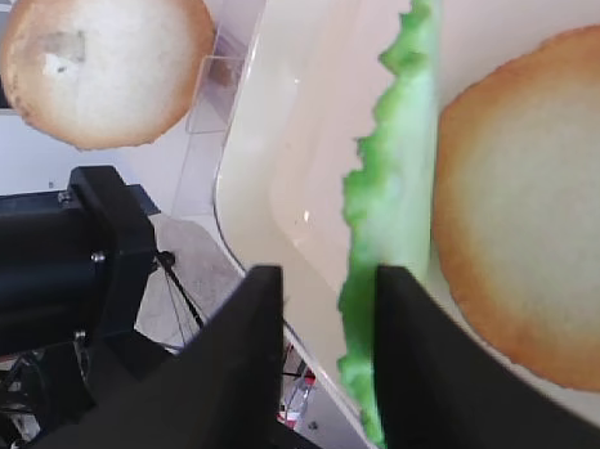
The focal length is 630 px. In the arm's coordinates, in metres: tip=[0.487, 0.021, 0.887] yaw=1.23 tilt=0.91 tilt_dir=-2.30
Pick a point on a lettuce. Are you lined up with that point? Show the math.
Lettuce: at (397, 185)
Spot straight below the gripper: (548, 257)
Gap right in the image: about 0.007 m, ignoring height (the point only appears left of the landing spot because of the viewpoint)
Gap up in the image: about 0.024 m
Image right, in the arm's axes = (cos(yaw), sin(yaw)) = (cos(1.23), sin(1.23)) = (0.334, 0.942)
Image up, in the arm's axes = (-sin(yaw), cos(yaw)) = (-0.942, 0.334)
Move = gap right * image right + gap up * image up = 0.007 * (0.334, 0.942) + 0.024 * (-0.942, 0.334) = (-0.020, 0.015) m
New position = tip + move = (0.487, 0.021) + (-0.020, 0.015) = (0.467, 0.036) m
Length of the move = sqrt((-0.020)^2 + 0.015^2) = 0.025 m
Lined up (within 0.02 m)? 0.025 >= 0.02, so no
